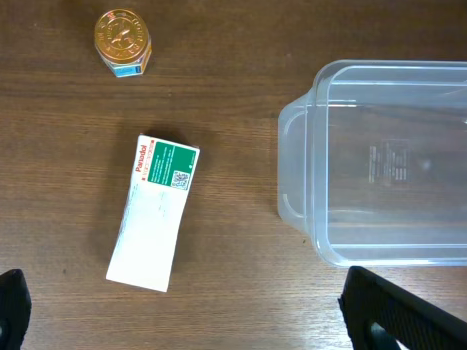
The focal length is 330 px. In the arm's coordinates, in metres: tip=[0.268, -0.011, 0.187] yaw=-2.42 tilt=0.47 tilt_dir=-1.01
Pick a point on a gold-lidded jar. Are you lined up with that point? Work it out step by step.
Gold-lidded jar: pixel (122, 36)
Where the gripper would land: (171, 213)
Error right in the picture ≈ -0.038 m
Error up in the picture ≈ 0.134 m
Picture right, in the arm's axes = (cos(yaw), sin(yaw)) = (cos(-2.42), sin(-2.42)) = (-0.751, -0.661)
Picture up, in the arm's axes = (-sin(yaw), cos(yaw)) = (0.661, -0.751)
Move = error right × picture right + error up × picture up = -0.038 × (-0.751, -0.661) + 0.134 × (0.661, -0.751) = (0.117, -0.076) m
Target = tip + move = (0.268, -0.011) + (0.117, -0.076) = (0.385, -0.087) m
Distance to move = √(0.117² + (-0.076)²) = 0.140 m
Lined up (within 0.02 m)? 0.140 ≥ 0.02, so no
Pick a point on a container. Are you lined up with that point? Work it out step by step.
Container: pixel (393, 181)
Where the gripper would land: (171, 213)
Error right in the picture ≈ 0.214 m
Error up in the picture ≈ 0.027 m
Picture right, in the arm's axes = (cos(yaw), sin(yaw)) = (cos(-2.42), sin(-2.42)) = (-0.751, -0.661)
Picture up, in the arm's axes = (-sin(yaw), cos(yaw)) = (0.661, -0.751)
Move = error right × picture right + error up × picture up = 0.214 × (-0.751, -0.661) + 0.027 × (0.661, -0.751) = (-0.143, -0.162) m
Target = tip + move = (0.268, -0.011) + (-0.143, -0.162) = (0.125, -0.173) m
Distance to move = √((-0.143)² + (-0.162)²) = 0.216 m
Lined up (within 0.02 m)? 0.216 ≥ 0.02, so no
